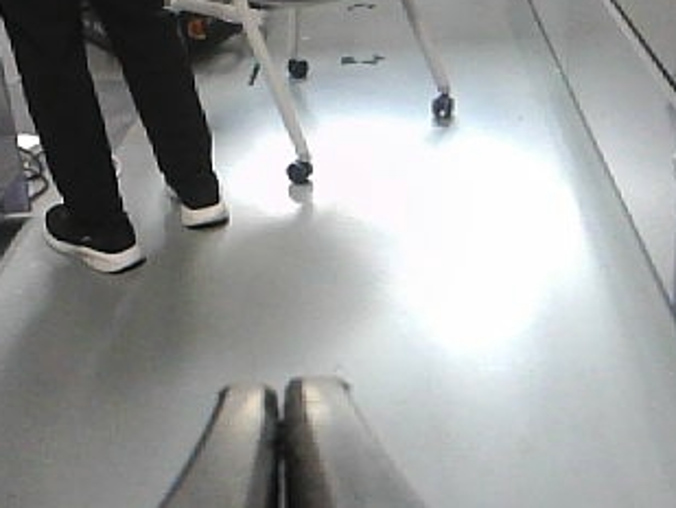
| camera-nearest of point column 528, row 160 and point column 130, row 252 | Point column 130, row 252 |
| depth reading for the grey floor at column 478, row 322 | 1.9 m |
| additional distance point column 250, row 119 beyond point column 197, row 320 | 0.8 m |
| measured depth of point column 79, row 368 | 1.8 m |
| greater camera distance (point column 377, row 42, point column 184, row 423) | Point column 377, row 42 |
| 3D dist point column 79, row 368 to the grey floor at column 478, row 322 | 0.7 m |
